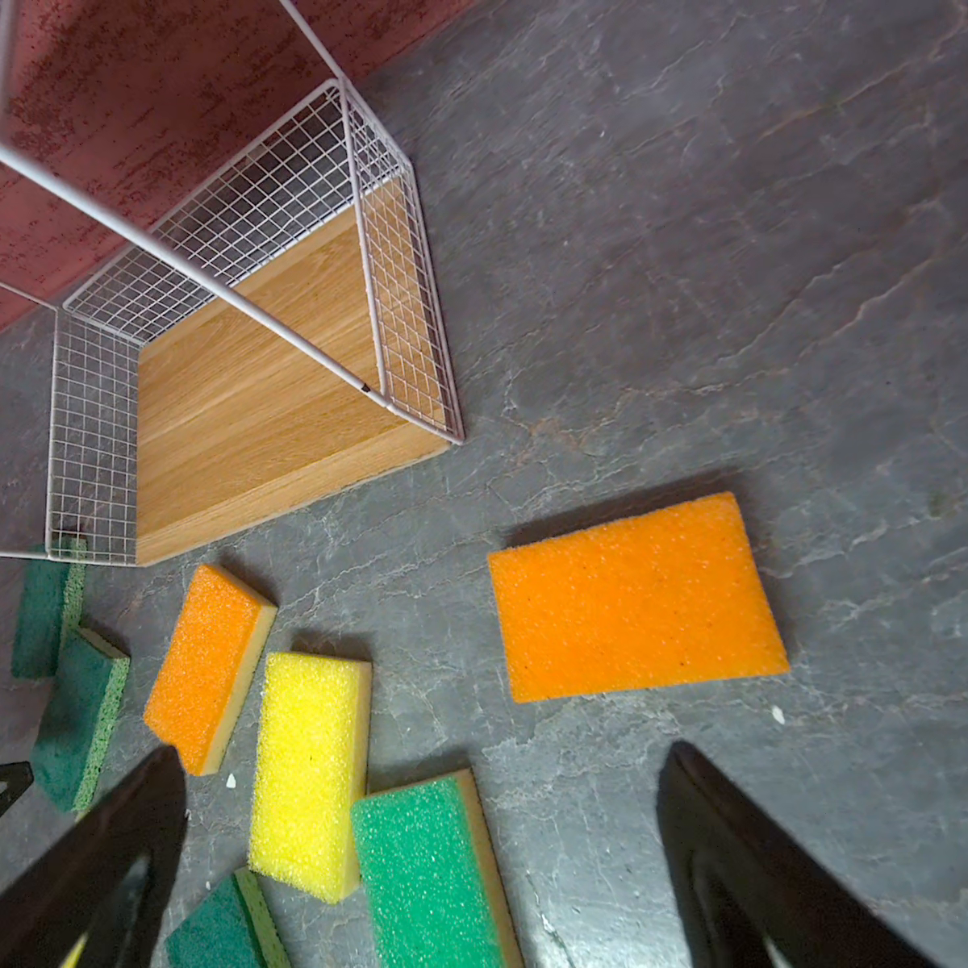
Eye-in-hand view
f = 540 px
If the image gets a direction arrow showing which way the gripper must move to reach the yellow sponge near <312, 751>, does it point right or left? -> left
Judged from the camera's view, is the sentence 'the orange-topped sponge near <629, 602> is not on the gripper's right' true or false? -> false
If the gripper visits the yellow sponge near <312, 751> and then comes home, is the outward part of the trip rightward as seen from the wrist camera? -> no
